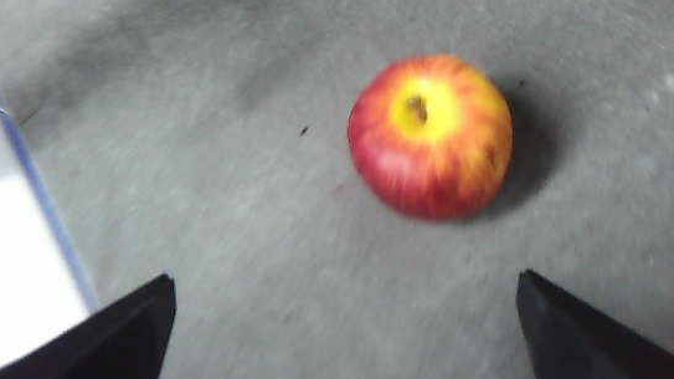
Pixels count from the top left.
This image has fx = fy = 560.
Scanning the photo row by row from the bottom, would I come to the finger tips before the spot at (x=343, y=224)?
yes

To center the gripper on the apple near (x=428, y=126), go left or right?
right

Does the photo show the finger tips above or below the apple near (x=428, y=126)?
below

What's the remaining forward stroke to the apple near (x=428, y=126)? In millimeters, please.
117

